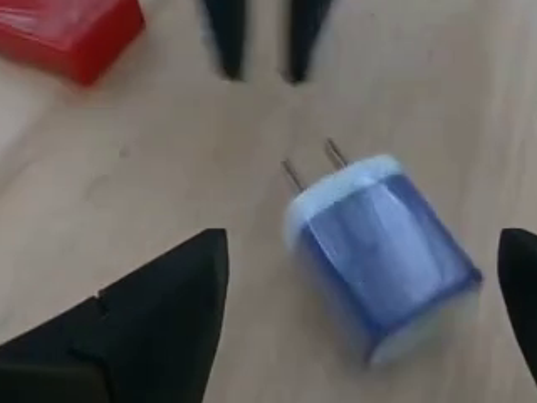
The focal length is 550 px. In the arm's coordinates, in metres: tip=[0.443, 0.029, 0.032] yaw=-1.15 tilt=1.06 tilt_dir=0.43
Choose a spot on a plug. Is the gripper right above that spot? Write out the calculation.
Plug: pixel (383, 256)
Spot straight below the gripper: (365, 249)
Gap right in the picture ≈ 0.004 m
Gap up in the picture ≈ -0.002 m
Picture right, in the arm's axes = (cos(yaw), sin(yaw)) = (cos(-1.15), sin(-1.15)) = (0.408, -0.913)
Picture up, in the arm's axes = (-sin(yaw), cos(yaw)) = (0.913, 0.408)
Move = gap right × picture right + gap up × picture up = 0.004 × (0.408, -0.913) + (-0.002) × (0.913, 0.408) = (0.000, -0.004) m
Goal = tip + move = (0.443, 0.029) + (0.000, -0.004) = (0.443, 0.025) m
Length of the move = √(0.000² + (-0.004)²) = 0.004 m
Lined up (within 0.02 m)? 0.004 < 0.02, so yes
